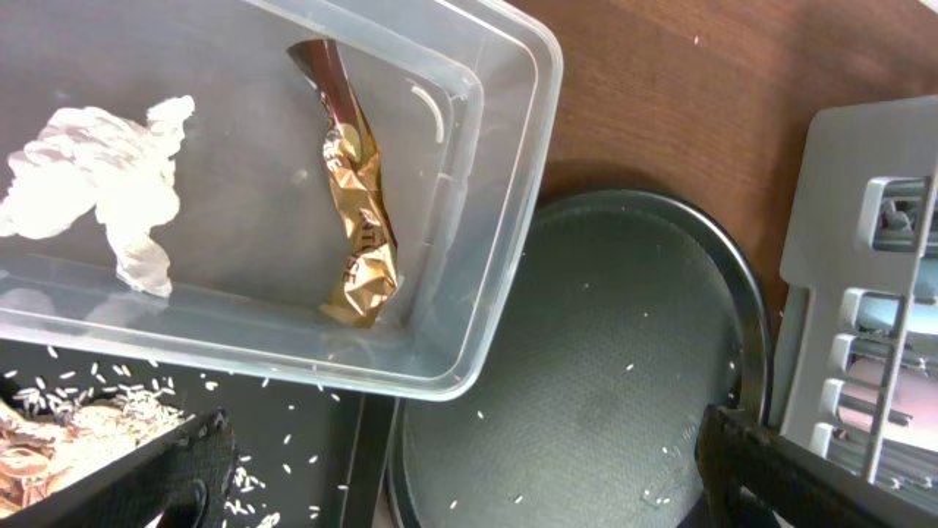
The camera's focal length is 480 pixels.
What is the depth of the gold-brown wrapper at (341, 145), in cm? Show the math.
True span ≈ 15.8 cm
Edge pixels: (328, 39), (365, 327)
Span in pixels = √((365 - 328)² + (327 - 39)²) = 290 px
Depth = focal length × true span / span in pixels = 480 × 15.8 / 290 = 26.2 cm
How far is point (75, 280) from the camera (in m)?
0.235
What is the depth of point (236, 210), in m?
0.274
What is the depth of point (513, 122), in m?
0.249
